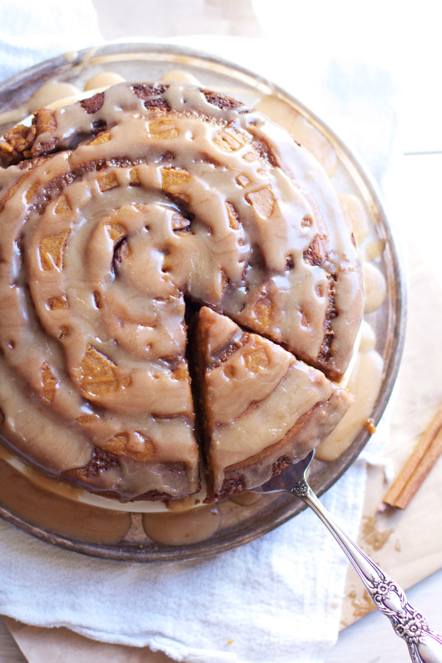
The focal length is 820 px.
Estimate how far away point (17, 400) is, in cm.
47.2
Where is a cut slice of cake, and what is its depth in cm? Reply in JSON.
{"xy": [257, 405], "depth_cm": 47.9}
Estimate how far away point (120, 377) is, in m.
0.47
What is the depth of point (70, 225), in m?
0.47
